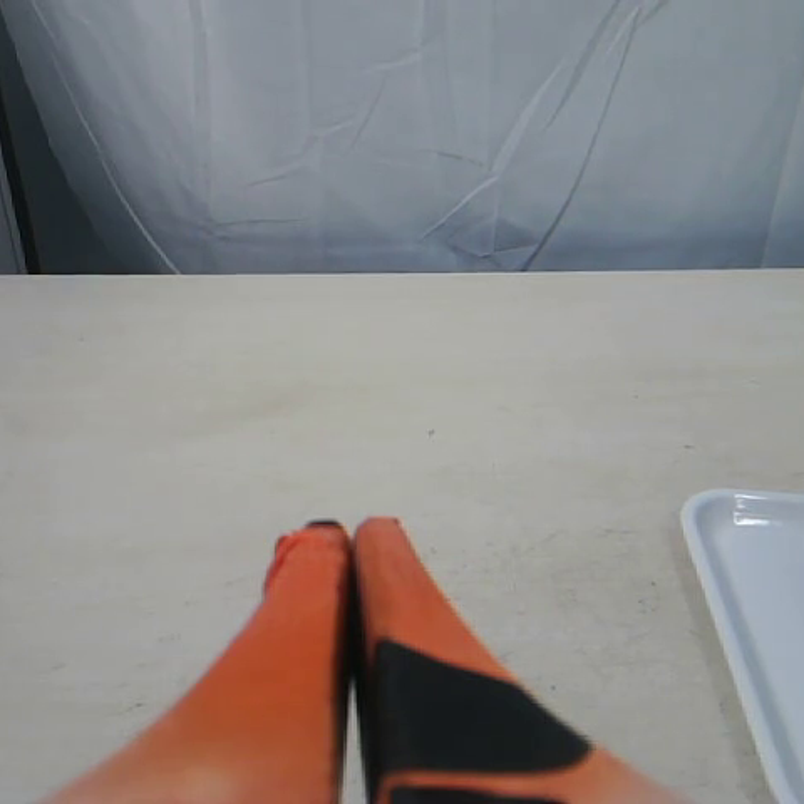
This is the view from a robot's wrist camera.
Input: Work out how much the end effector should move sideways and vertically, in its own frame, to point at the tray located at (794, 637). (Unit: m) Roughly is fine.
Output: It's 0.20 m right and 0.17 m down.
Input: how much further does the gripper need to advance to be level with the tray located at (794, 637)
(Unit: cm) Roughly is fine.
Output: The tray located at (794, 637): 20 cm.
